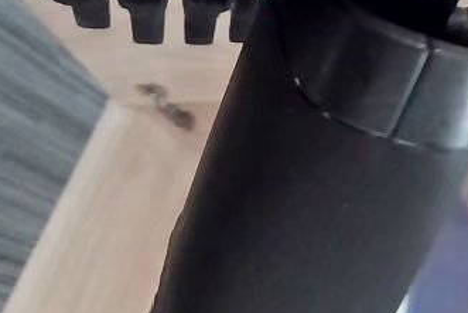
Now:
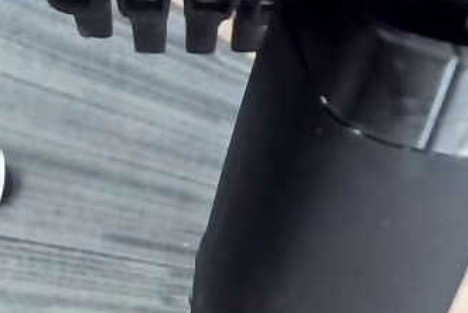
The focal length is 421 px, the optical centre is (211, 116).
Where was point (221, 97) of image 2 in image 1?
[49, 97]
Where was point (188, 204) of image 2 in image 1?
out of view
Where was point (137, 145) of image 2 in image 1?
out of view
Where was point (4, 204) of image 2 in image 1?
out of view
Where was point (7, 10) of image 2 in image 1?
out of view
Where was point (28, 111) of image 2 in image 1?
out of view
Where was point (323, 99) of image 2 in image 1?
on the gripper
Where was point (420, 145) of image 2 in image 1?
moved
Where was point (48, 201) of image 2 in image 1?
out of view
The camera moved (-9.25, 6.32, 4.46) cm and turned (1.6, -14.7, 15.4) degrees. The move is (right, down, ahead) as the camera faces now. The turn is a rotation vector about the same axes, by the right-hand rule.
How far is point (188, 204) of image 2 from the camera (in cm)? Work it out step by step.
Same point in image 1: out of view, so can't triangulate
Depth ≈ 61.3 cm
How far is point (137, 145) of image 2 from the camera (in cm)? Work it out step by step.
Same point in image 1: out of view, so can't triangulate
Depth ≈ 59.2 cm
